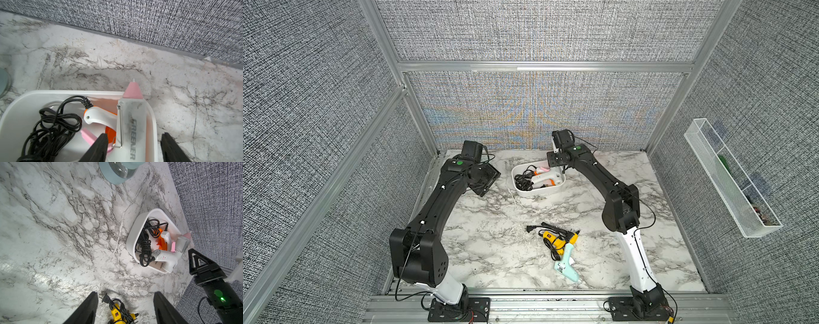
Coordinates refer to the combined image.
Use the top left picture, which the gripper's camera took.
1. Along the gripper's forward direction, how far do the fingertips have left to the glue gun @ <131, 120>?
2.9 cm
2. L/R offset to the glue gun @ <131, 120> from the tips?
0.5 cm left
